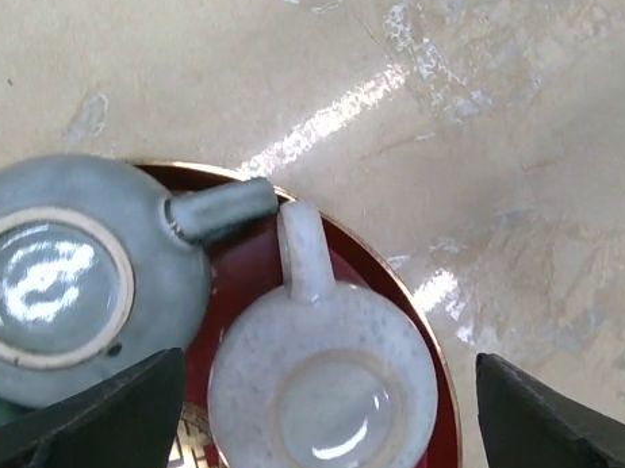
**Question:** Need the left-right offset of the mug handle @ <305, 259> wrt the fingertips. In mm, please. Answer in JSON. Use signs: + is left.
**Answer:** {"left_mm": 12}

